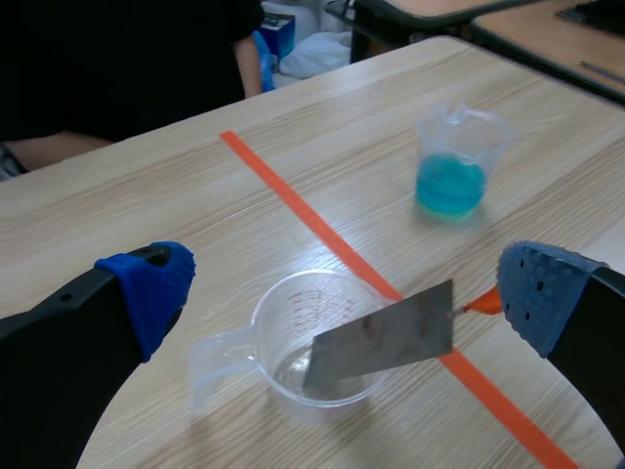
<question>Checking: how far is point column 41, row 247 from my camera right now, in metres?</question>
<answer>0.398 metres</answer>
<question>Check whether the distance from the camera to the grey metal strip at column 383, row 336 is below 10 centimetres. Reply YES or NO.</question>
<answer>NO</answer>
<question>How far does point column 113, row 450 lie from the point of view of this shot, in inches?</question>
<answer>10.8 inches</answer>
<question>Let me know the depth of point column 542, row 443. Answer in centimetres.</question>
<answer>28.2 centimetres</answer>
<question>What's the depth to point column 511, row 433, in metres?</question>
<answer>0.286 metres</answer>
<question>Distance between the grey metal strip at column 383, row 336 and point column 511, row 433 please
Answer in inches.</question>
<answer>5.8 inches</answer>
